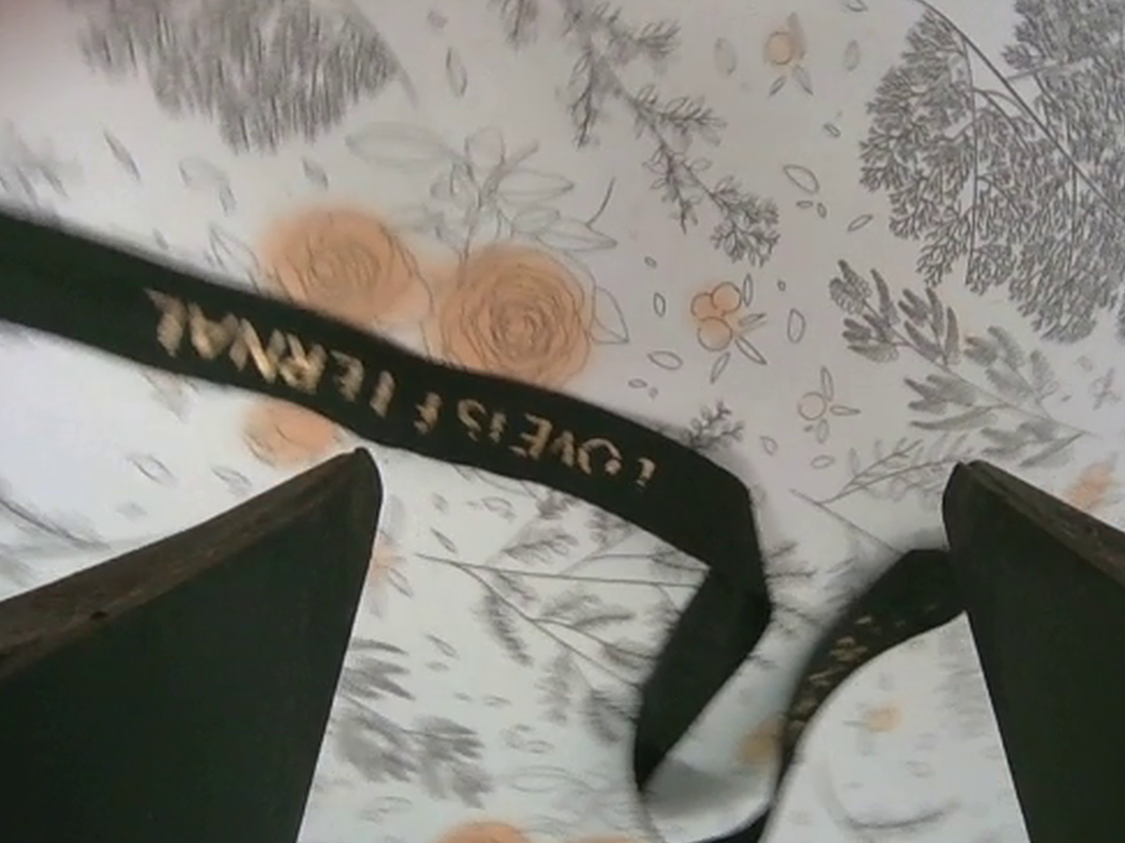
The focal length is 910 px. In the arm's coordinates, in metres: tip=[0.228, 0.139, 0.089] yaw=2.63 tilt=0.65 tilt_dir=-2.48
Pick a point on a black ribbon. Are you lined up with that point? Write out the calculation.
Black ribbon: pixel (56, 282)
Going straight down, the gripper lands at: (568, 352)
Gap right in the image ≈ -0.107 m
Gap up in the image ≈ 0.024 m
Image right, in the arm's axes = (cos(yaw), sin(yaw)) = (cos(2.63), sin(2.63)) = (-0.872, 0.490)
Image up, in the arm's axes = (-sin(yaw), cos(yaw)) = (-0.490, -0.872)
Move = gap right · image right + gap up · image up = -0.107 · (-0.872, 0.490) + 0.024 · (-0.490, -0.872) = (0.082, -0.073) m
New position = tip + move = (0.228, 0.139) + (0.082, -0.073) = (0.310, 0.066) m
Length of the move = √(0.082² + (-0.073)²) = 0.110 m
Lined up (within 0.02 m)? 0.110 ≥ 0.02, so no
